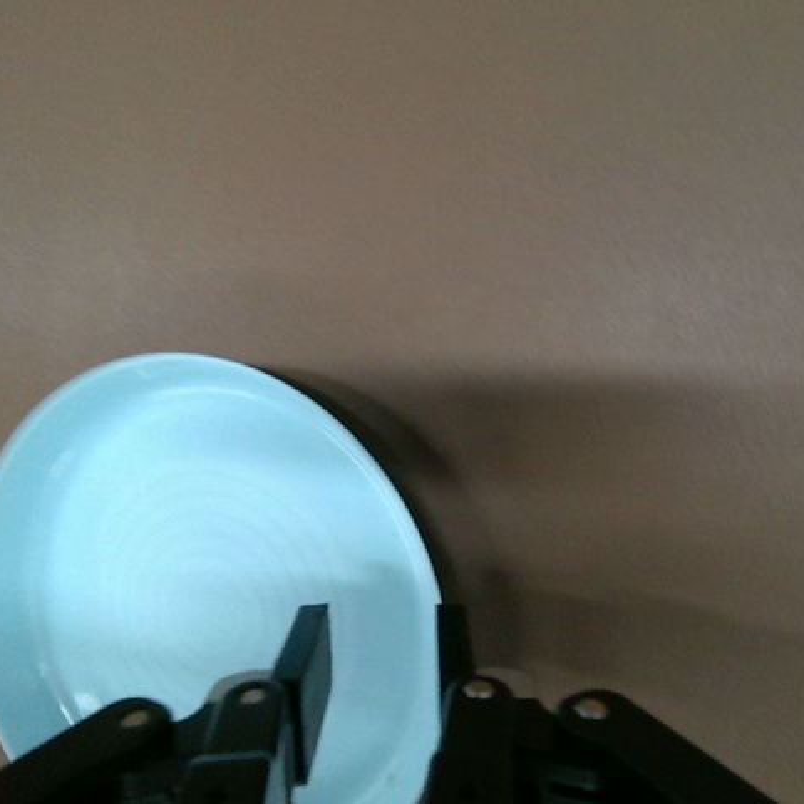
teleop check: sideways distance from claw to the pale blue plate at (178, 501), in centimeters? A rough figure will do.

left: 8

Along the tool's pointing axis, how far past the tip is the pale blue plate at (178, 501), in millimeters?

72

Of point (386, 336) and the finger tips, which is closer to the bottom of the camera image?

the finger tips

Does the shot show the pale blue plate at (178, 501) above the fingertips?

yes

